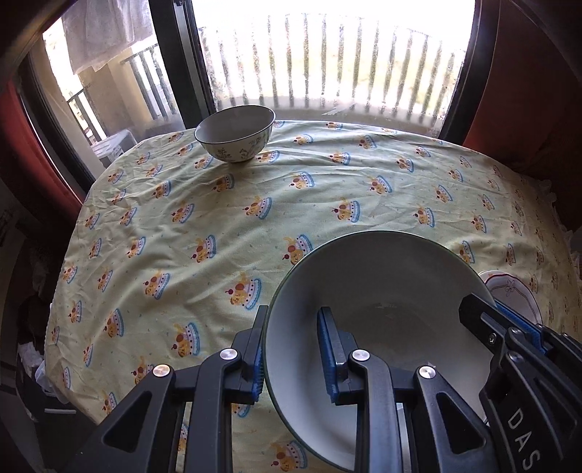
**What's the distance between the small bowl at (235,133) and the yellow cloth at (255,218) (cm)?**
The yellow cloth at (255,218) lies at a distance from the small bowl at (235,133) of about 17.9 centimetres.

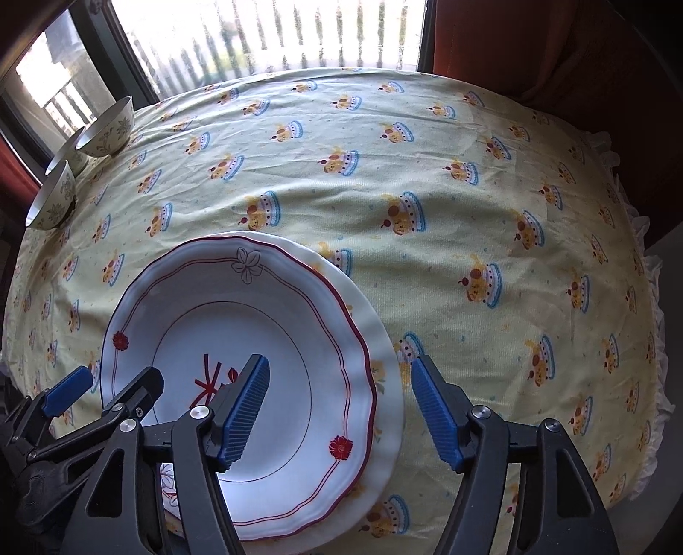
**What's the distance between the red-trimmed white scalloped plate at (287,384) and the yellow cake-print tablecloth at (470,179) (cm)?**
The yellow cake-print tablecloth at (470,179) lies at a distance from the red-trimmed white scalloped plate at (287,384) of about 22.8 centimetres.

